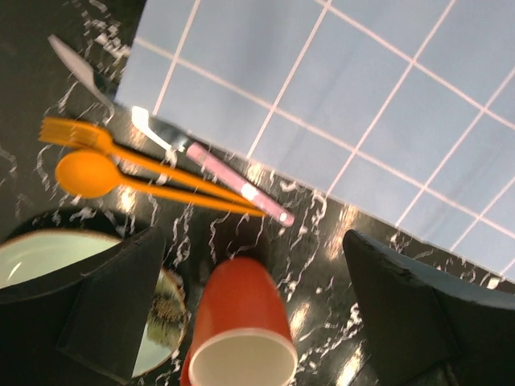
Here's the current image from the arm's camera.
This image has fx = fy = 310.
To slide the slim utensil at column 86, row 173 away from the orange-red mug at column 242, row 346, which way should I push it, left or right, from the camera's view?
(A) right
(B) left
(B) left
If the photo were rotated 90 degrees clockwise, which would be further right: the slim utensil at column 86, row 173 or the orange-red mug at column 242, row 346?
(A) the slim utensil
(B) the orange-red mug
(A) the slim utensil
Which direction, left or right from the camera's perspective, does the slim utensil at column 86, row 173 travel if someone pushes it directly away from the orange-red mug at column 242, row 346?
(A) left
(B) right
(A) left
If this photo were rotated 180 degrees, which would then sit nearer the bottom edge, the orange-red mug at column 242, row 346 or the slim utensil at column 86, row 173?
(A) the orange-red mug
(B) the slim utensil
(B) the slim utensil
